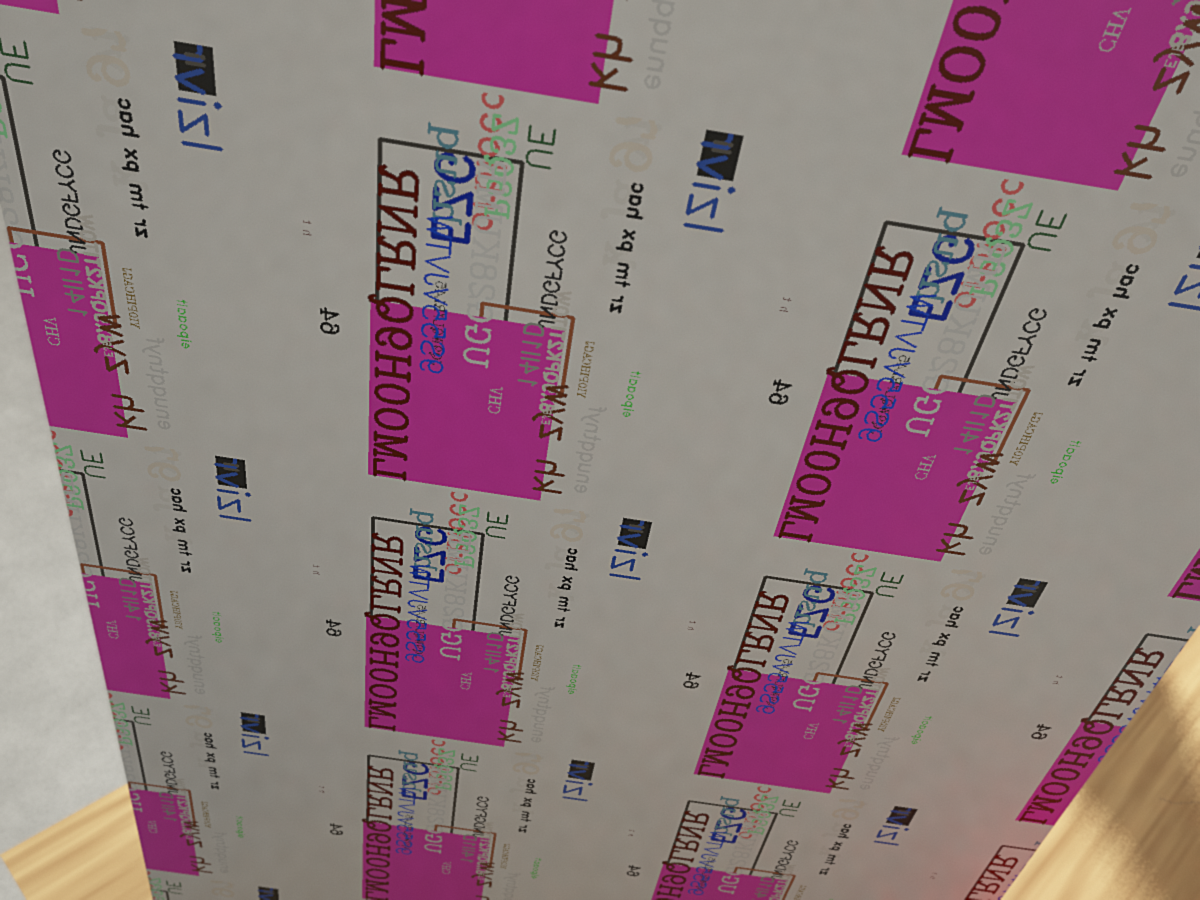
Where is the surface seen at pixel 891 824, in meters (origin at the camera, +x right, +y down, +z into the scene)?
(0.060, 0.077, 0.223)

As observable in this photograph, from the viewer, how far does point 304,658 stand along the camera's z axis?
20.3cm

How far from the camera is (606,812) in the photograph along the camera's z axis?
227 millimetres

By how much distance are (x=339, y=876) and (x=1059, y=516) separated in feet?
0.58

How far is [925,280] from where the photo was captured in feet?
0.48

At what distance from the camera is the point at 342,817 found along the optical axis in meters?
0.23

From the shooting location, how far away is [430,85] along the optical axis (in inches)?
5.27

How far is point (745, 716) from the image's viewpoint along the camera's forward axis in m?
0.20

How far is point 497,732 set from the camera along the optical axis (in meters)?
0.21

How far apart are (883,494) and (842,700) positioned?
1.96 inches

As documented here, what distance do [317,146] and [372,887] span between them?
0.18 metres

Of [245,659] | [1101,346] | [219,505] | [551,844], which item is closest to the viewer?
[1101,346]

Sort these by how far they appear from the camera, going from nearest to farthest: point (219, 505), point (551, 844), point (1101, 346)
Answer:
point (1101, 346), point (219, 505), point (551, 844)

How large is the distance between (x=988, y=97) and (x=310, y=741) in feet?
0.56

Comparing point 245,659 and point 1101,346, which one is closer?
point 1101,346

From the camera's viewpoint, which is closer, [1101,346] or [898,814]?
[1101,346]

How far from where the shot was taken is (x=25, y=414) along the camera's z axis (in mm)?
1552

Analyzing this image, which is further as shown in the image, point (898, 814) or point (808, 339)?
point (898, 814)

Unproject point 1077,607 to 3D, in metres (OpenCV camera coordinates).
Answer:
(0.079, 0.026, 0.182)

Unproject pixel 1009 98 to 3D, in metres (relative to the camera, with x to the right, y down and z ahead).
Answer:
(0.049, -0.042, 0.130)

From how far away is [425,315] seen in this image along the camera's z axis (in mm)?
154

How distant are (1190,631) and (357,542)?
5.53 inches

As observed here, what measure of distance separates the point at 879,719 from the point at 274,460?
11.8 centimetres
